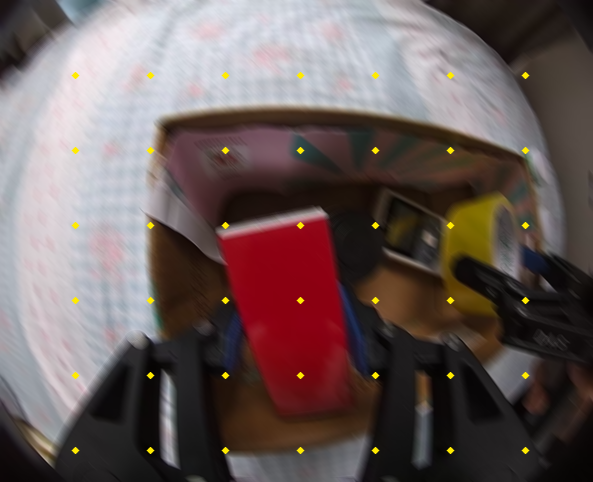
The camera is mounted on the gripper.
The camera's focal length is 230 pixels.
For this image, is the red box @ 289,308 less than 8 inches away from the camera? Yes
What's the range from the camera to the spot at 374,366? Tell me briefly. The scene depth at the spot at 374,366 is 2.6 inches.
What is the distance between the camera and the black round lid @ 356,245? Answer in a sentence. The black round lid @ 356,245 appears at a camera distance of 6.1 inches.
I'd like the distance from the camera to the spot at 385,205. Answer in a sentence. Seen from the camera, the spot at 385,205 lies at a depth of 7.2 inches.
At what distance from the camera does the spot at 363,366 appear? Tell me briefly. The depth of the spot at 363,366 is 2.7 inches.
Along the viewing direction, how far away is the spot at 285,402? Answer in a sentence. In camera coordinates, the spot at 285,402 has a depth of 3.7 inches.
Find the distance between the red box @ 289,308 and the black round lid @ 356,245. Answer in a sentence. Measured in 3D, the distance from the red box @ 289,308 to the black round lid @ 356,245 is 3.3 inches.
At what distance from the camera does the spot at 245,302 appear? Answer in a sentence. The estimated depth of the spot at 245,302 from the camera is 3.4 inches.
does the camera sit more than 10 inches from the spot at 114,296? No
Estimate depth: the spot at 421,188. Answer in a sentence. By my estimate, the spot at 421,188 is 8.0 inches from the camera.
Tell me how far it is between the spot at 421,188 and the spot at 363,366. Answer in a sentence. The distance of the spot at 421,188 from the spot at 363,366 is about 7.7 inches.
